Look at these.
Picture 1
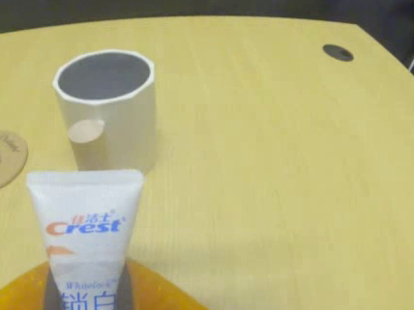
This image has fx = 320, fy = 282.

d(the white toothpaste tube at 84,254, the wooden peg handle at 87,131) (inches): 3.4
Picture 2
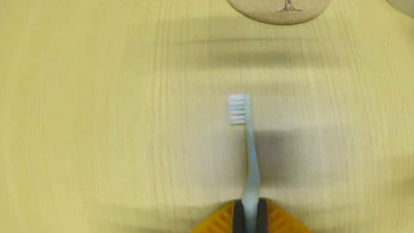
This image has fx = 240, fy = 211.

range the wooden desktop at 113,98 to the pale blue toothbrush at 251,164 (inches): 4.8
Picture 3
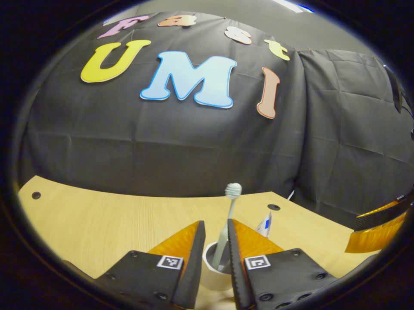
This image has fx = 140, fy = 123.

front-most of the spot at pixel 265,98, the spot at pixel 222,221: spot at pixel 222,221
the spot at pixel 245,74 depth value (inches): 23.9
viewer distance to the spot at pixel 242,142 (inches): 26.3
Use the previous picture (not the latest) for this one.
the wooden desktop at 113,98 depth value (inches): 7.0
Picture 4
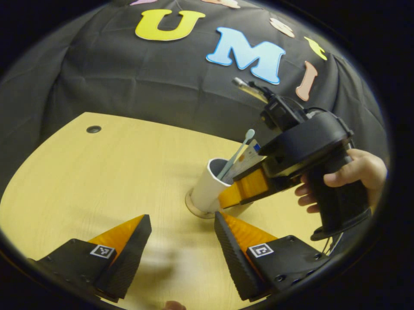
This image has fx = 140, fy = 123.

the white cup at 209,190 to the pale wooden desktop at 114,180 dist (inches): 8.6
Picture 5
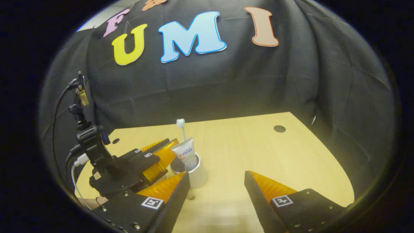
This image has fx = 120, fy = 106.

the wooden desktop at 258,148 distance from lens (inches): 14.3
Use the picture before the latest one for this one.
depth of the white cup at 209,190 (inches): 9.7
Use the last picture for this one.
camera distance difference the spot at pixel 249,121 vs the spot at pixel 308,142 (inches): 8.3
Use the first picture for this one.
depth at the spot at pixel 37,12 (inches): 20.0
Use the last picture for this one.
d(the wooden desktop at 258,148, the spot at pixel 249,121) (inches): 7.5
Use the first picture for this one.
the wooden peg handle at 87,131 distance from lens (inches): 6.6
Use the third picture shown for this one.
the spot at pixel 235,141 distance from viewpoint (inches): 25.8
